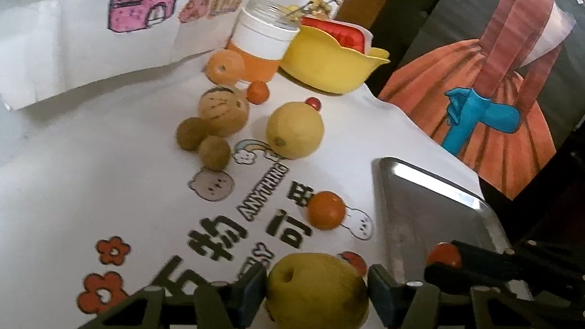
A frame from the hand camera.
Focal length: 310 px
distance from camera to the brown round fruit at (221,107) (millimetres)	251
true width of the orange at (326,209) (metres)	0.03
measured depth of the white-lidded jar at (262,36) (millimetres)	343
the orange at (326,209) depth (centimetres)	24
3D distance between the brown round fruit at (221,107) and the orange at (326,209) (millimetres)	127
